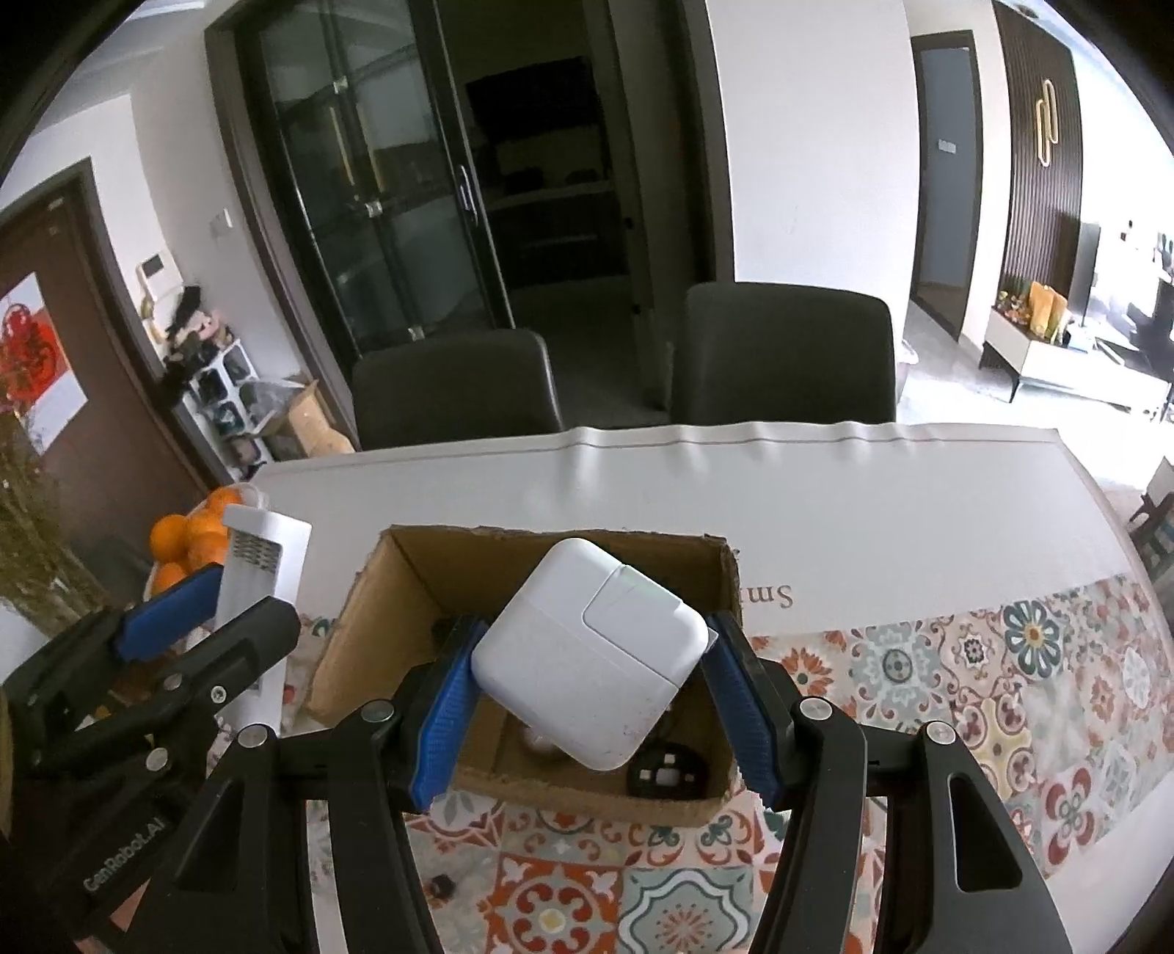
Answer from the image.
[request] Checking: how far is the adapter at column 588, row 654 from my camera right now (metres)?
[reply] approx. 0.094 metres
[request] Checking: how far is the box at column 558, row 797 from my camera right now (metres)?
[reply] approx. 0.168 metres
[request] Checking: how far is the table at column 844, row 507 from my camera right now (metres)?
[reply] approx. 0.433 metres
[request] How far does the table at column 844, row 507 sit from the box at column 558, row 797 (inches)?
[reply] approx. 16.1 inches
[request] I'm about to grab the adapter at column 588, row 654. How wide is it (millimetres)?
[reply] approx. 42 millimetres
